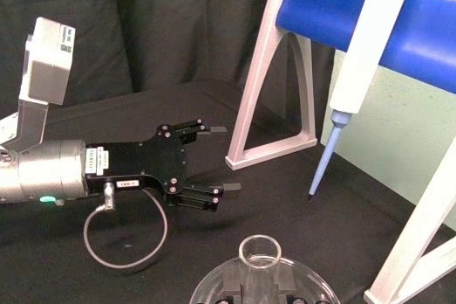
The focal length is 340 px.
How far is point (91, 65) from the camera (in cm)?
67.8
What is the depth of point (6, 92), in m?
0.63
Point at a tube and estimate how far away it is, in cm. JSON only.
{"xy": [255, 290], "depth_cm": 15.2}
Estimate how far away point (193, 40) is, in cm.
75.6
